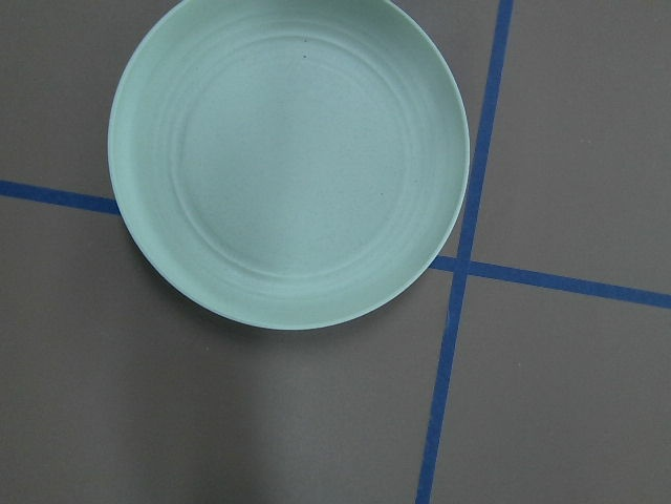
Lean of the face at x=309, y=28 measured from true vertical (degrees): 79
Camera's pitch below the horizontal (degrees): 86
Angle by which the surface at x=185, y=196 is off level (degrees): 10
